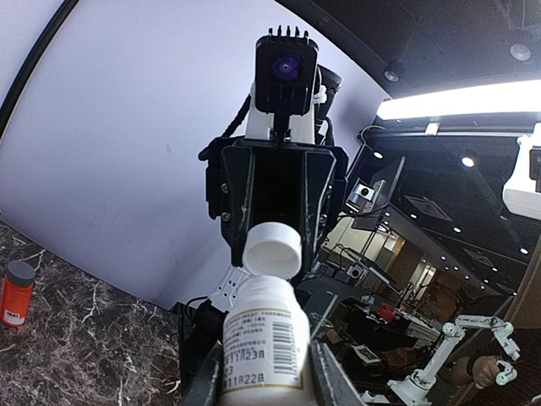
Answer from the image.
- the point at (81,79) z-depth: 24.9 inches
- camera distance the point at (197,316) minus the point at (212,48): -5.2 inches
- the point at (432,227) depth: 182.0 inches
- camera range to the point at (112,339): 19.2 inches
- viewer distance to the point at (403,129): 27.0 inches
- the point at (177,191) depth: 30.1 inches
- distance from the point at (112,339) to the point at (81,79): 25.9 inches
